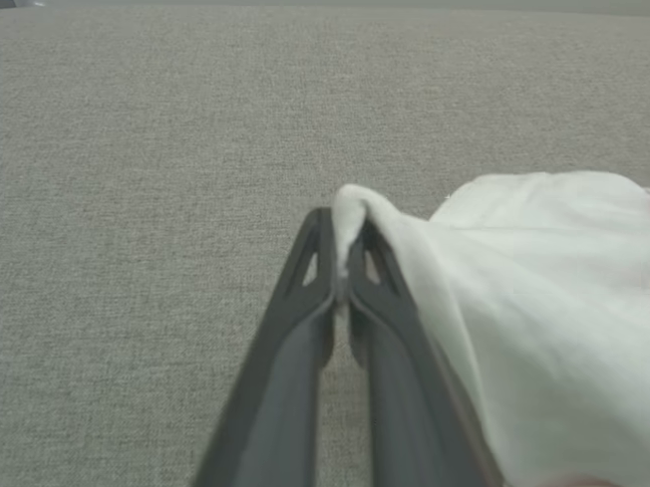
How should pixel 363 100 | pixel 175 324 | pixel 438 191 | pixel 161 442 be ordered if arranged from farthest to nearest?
pixel 363 100 → pixel 438 191 → pixel 175 324 → pixel 161 442

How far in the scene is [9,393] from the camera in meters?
0.170

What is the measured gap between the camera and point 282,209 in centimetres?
22.2

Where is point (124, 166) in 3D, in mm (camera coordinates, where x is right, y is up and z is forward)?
(-98, 38, 234)

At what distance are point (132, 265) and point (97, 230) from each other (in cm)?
2.6

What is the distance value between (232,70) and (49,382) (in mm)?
200

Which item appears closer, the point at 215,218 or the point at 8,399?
the point at 8,399

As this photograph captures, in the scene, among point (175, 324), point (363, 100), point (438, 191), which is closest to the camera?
point (175, 324)

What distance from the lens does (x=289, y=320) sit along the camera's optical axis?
7.8 centimetres

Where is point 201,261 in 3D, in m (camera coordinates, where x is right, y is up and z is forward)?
(-0.051, -0.007, 0.203)

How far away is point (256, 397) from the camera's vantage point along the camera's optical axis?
6.7 centimetres

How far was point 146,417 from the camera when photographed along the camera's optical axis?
0.168m

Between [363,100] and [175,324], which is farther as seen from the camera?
[363,100]

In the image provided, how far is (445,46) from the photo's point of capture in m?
0.327

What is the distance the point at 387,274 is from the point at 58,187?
196 mm

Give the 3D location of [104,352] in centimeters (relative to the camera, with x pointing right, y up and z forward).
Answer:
(-8.0, -3.9, 18.0)

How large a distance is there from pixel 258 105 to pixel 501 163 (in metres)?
0.135

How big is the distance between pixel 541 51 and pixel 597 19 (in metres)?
0.111

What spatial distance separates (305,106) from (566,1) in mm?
511

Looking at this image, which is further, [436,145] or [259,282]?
[436,145]

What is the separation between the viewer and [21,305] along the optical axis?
189 mm

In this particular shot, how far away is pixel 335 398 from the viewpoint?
0.166m

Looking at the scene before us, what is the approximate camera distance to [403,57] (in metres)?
0.310
